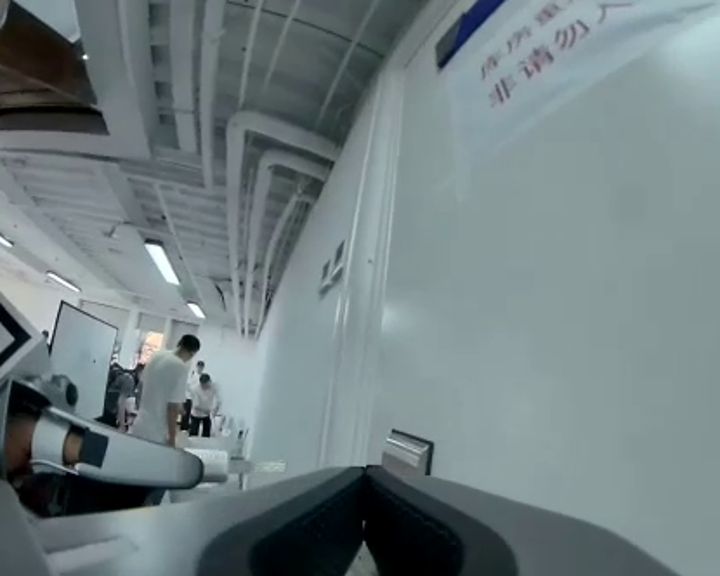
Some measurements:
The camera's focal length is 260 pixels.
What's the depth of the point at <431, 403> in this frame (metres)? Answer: 0.216 metres
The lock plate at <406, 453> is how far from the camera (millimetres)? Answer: 210 millimetres
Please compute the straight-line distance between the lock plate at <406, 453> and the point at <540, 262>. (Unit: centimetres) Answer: 19.9 centimetres
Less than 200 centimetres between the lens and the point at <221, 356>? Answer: no
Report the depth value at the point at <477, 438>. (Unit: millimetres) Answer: 157 millimetres
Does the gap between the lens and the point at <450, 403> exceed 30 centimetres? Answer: no
